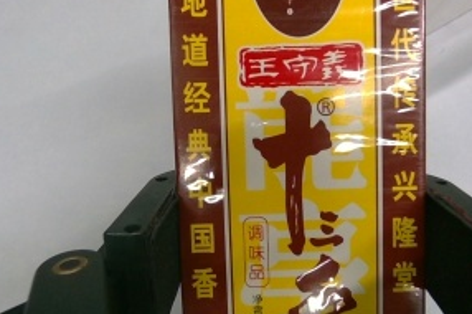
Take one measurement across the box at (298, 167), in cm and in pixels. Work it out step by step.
True size ≈ 5.2 cm
Opposite edges: (177, 168), (423, 166)
Apparent size = sqrt((423 - 177)^2 + (168 - 166)^2) = 246 px
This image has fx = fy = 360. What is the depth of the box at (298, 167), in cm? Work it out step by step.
Depth = focal length * true size / apparent size = 360 * 5.2 / 246 = 7.6 cm
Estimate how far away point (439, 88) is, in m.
0.190
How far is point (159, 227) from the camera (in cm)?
6.7
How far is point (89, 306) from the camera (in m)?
0.053
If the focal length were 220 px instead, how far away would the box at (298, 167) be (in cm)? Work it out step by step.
Depth = focal length * true size / apparent size = 220 * 5.2 / 246 = 4.7 cm
